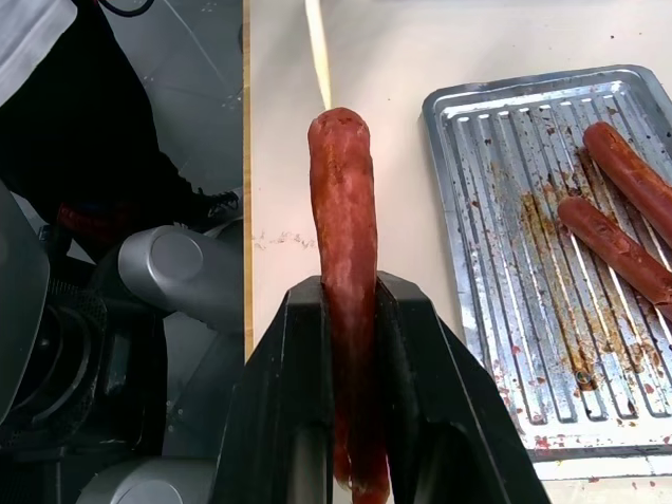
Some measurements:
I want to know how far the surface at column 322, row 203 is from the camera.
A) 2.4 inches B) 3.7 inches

B) 3.7 inches

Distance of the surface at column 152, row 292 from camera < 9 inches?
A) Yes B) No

B) No

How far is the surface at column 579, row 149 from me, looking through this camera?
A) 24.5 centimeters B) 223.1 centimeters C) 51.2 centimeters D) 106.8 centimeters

A) 24.5 centimeters

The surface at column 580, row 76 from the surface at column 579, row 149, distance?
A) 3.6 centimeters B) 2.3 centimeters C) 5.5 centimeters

C) 5.5 centimeters

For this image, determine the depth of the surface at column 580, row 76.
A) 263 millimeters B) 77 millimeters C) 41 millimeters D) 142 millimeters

A) 263 millimeters

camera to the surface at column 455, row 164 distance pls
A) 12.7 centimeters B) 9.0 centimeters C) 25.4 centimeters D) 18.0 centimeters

C) 25.4 centimeters

